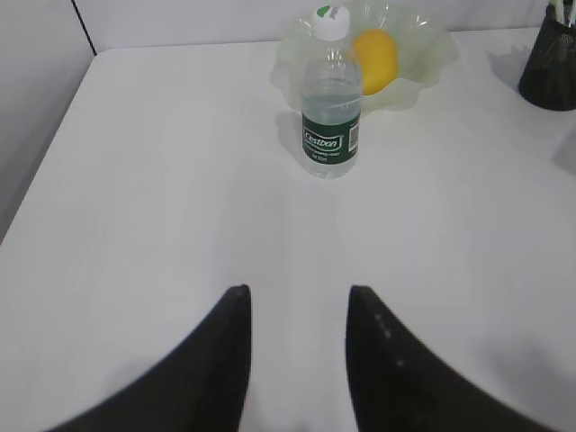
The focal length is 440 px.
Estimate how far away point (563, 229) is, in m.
0.418
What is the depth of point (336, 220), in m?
0.437
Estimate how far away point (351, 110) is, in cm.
41.5
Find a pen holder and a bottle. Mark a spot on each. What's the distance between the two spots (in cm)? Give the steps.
Pen holder: pixel (546, 85), depth ~ 51.4 cm
Bottle: pixel (330, 89), depth ~ 39.7 cm
Difference in the image plane ~ 26.2 cm
Depth difference = 51.4 - 39.7 = 11.7 cm
Straight-line distance = sqrt(difference in the image plane**2 + depth difference**2) = sqrt(26.2**2 + 11.7**2) = 28.7 cm
